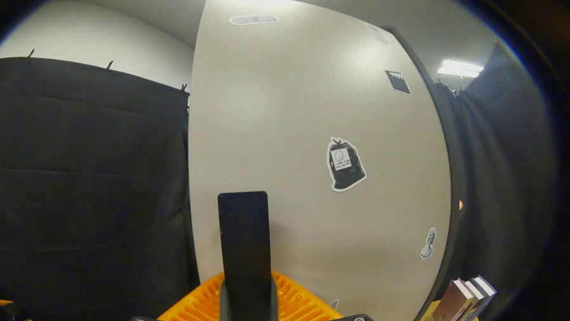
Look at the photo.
**Question:** For this image, determine the depth of pixel <303, 247>. Answer in mm. A rough figure will do. Leave out the unit.
**Answer:** 160

**Question:** Depth to the pale grey cabinet door near <312, 158>, please. Answer in mm. A rough figure will do. Leave out the unit.
**Answer:** 180

**Question:** Estimate depth: pixel <240, 116>. Answer in mm. A rough figure will do. Leave out the unit.
**Answer:** 194

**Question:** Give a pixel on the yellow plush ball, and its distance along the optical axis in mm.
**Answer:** no yellow plush ball in view

